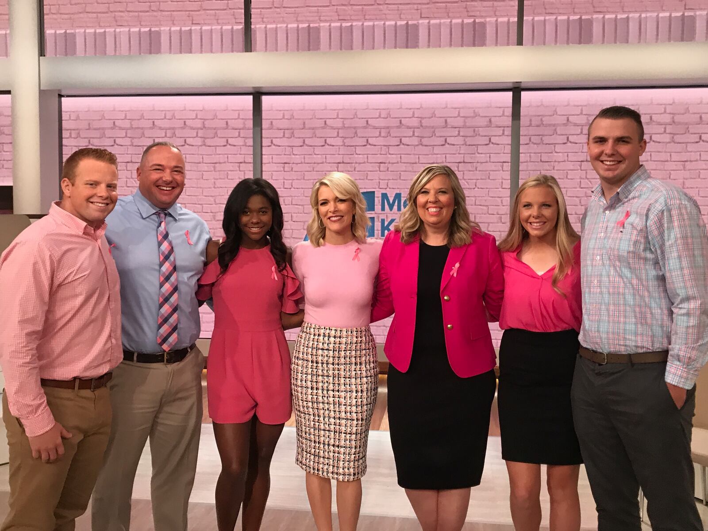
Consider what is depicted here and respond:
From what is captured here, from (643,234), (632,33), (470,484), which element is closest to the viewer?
(643,234)

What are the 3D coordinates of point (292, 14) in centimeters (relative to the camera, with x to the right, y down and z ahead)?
(-57, -234, 586)

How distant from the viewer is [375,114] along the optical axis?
602 centimetres

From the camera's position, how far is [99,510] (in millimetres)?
2537

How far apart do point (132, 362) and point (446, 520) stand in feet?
4.68

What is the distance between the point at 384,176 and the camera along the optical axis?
6.07 meters

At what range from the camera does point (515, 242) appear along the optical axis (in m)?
2.54

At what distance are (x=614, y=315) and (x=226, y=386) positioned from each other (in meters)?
1.51

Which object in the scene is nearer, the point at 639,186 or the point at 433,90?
the point at 639,186

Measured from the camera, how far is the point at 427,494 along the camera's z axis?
2596 mm

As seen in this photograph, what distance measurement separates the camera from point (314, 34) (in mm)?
5863

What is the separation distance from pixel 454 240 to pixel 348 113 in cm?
380

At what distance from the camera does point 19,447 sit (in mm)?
2064

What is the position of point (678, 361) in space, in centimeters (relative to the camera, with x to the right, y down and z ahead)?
(105, 31, 203)

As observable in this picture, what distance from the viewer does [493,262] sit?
2.54 m

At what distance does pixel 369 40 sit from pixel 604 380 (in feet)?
14.5

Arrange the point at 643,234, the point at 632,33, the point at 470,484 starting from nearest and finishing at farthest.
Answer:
the point at 643,234, the point at 470,484, the point at 632,33

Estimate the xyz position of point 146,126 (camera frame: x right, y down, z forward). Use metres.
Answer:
(-2.08, -1.39, 6.31)

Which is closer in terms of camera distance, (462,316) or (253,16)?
(462,316)

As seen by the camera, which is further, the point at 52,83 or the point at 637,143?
the point at 52,83

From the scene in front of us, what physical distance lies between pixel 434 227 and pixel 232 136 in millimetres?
4104

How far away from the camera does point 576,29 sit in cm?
550

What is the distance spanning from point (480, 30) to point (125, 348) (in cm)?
442
